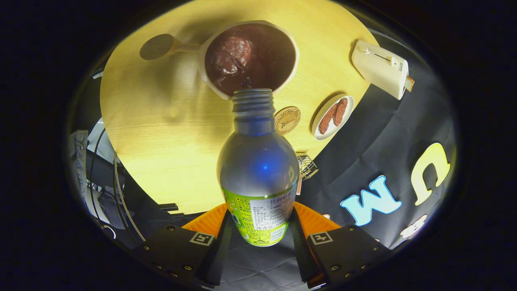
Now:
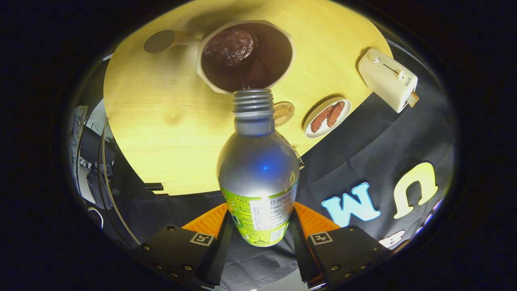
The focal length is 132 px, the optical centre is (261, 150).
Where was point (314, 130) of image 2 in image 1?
[322, 131]
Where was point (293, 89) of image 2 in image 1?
[296, 93]
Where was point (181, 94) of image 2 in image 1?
[184, 110]
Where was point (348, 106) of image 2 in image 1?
[351, 102]
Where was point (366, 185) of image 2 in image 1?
[382, 178]
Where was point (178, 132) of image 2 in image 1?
[186, 150]
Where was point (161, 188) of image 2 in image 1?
[176, 208]
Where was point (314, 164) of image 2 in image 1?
[327, 166]
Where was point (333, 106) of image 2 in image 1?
[337, 104]
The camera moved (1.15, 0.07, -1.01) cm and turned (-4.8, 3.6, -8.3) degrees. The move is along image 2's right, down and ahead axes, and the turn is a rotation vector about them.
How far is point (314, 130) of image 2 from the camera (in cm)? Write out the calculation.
Same point in image 1: (322, 131)
Lens distortion: too large to triangulate
Depth by eye ≈ 42.6 cm
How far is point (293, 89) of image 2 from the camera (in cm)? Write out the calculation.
Same point in image 1: (296, 93)
Lens distortion: too large to triangulate
Depth by eye ≈ 25.9 cm
